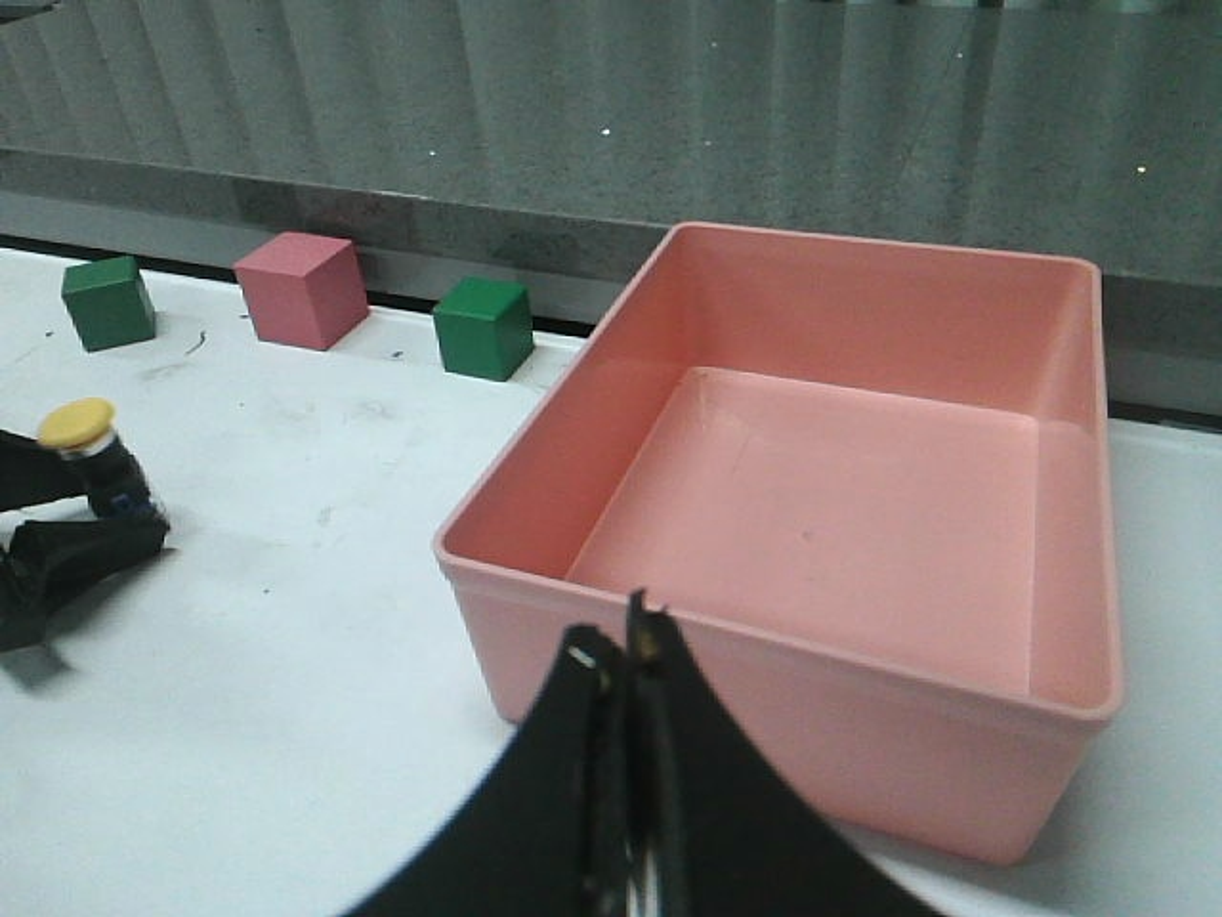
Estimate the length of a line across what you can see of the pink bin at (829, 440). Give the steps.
Real span ≈ 24.0 cm
Opposite edges: (534, 411), (1114, 586)
Span in the image = √((1114 - 534)² + (586 - 411)²) = 606 px
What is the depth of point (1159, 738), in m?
0.392
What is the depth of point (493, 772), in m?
0.080
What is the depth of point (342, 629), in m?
0.467
